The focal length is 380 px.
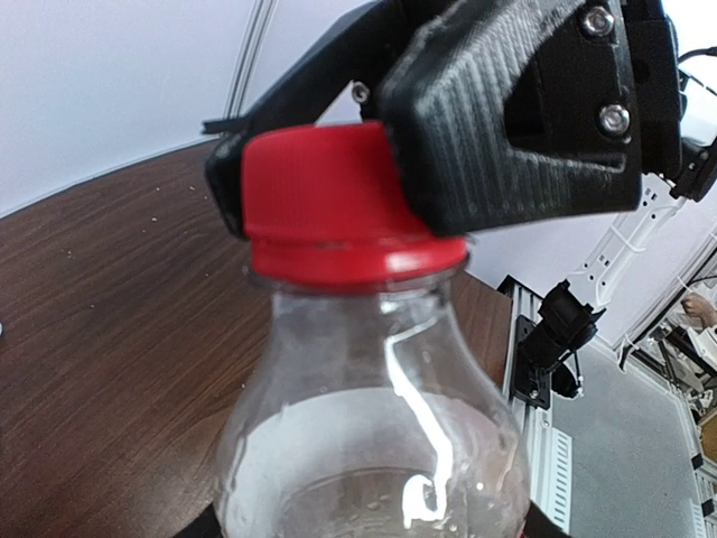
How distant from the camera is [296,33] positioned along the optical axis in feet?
2.131

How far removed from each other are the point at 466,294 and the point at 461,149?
62.0cm

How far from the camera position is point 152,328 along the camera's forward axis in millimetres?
351

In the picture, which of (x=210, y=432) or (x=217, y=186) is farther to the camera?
(x=210, y=432)

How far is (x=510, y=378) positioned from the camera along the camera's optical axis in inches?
19.86

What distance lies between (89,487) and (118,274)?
0.251 meters

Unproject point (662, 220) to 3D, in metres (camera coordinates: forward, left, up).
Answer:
(0.338, -0.338, 0.069)

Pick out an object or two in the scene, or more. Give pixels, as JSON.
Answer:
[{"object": "red cap", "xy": [331, 189]}]

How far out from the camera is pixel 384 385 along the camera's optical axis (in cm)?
5.9

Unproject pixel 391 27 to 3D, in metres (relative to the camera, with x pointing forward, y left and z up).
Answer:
(0.084, -0.006, 0.067)

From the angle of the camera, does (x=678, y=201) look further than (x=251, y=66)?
No

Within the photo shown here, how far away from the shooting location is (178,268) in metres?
0.428

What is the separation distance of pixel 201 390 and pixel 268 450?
1.014 feet

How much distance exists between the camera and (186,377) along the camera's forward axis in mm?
329

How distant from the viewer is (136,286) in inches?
14.94

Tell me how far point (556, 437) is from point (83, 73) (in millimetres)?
854

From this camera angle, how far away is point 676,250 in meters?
0.555

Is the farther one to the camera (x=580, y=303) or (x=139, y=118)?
(x=139, y=118)
